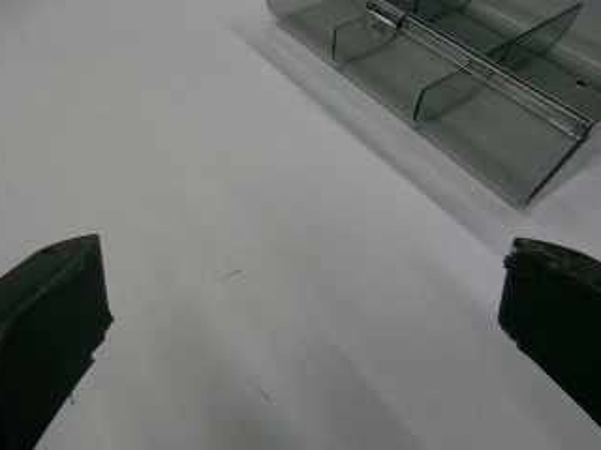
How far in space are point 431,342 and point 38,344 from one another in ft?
0.402

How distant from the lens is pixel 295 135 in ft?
0.650

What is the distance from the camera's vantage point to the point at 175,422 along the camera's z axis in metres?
0.125

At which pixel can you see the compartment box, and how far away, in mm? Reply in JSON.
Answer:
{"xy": [472, 92], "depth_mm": 162}

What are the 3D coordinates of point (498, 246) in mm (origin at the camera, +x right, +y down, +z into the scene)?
(79, 9, 170)

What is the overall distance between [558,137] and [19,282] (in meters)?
0.160

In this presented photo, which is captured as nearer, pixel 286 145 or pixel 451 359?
pixel 451 359

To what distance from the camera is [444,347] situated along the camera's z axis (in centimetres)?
14.4

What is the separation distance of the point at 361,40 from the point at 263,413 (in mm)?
165

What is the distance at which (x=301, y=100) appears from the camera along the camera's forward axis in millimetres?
213

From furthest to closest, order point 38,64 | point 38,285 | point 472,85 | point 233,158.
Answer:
point 38,64, point 233,158, point 472,85, point 38,285

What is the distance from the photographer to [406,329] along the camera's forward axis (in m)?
0.147

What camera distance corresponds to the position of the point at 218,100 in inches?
8.27

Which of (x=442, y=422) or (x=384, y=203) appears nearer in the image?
(x=442, y=422)

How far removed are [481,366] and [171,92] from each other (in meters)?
0.189

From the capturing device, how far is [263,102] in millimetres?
211

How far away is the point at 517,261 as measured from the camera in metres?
0.088

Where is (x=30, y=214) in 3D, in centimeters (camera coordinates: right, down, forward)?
(-11.5, -0.4, 16.4)
